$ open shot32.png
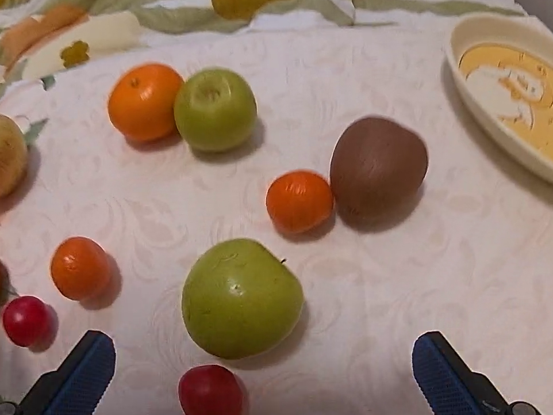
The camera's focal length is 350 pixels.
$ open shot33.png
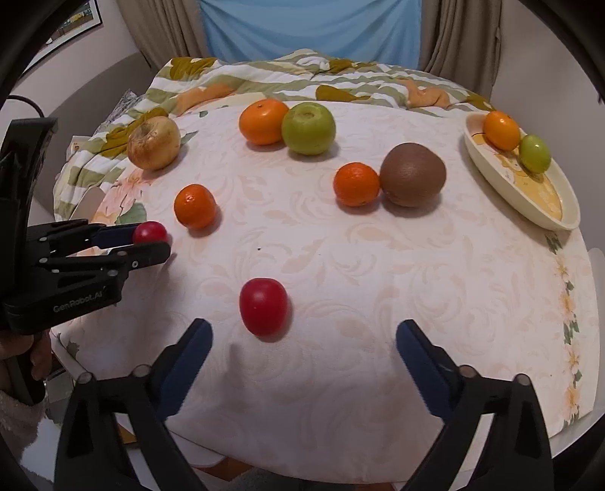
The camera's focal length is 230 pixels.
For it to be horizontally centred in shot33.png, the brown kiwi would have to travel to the left.
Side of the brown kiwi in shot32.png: right.
